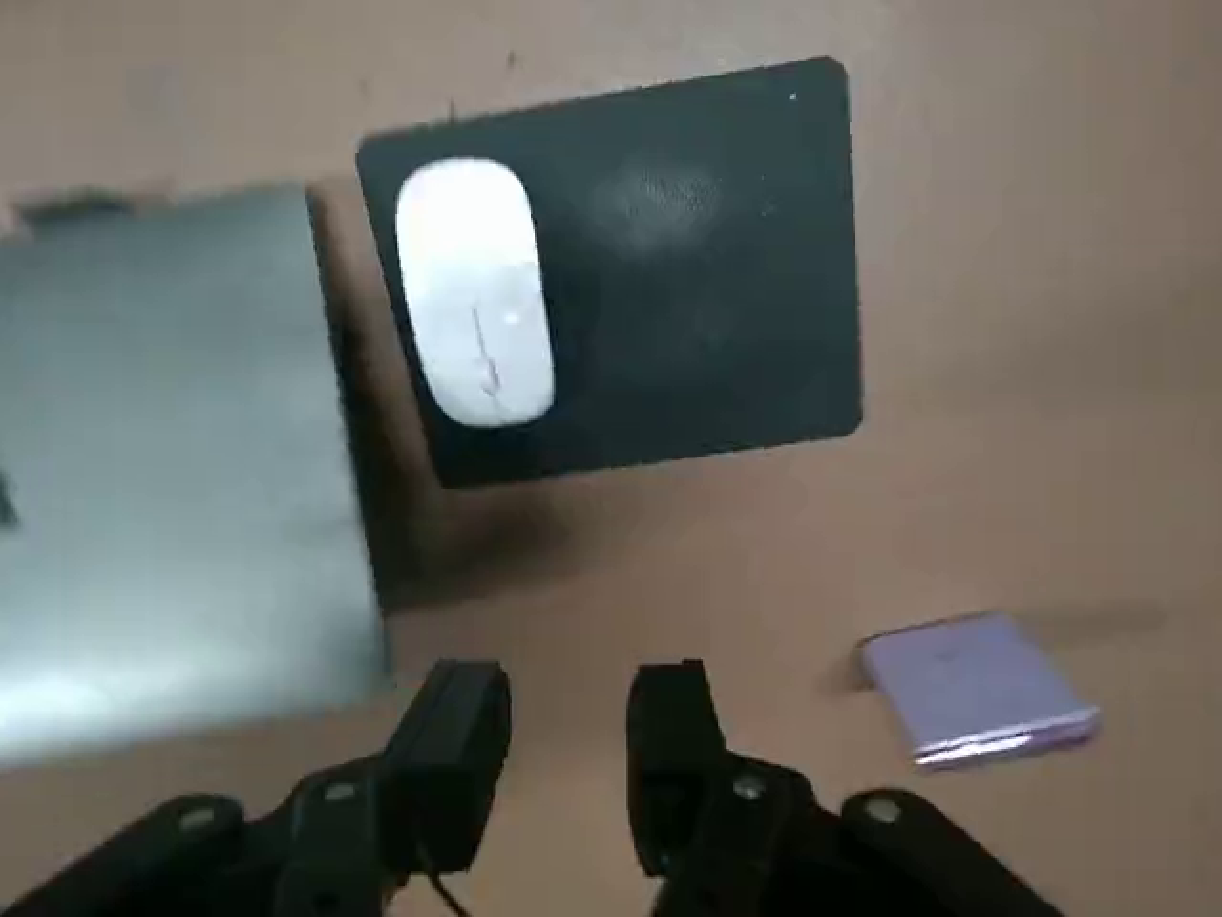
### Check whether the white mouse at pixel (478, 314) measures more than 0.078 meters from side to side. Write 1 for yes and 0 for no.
0

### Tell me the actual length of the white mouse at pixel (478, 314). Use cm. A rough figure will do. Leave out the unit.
11

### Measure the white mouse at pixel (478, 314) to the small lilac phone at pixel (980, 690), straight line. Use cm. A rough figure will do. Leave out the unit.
27

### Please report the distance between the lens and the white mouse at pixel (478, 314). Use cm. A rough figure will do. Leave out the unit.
31

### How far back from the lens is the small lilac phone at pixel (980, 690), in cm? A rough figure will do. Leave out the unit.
32

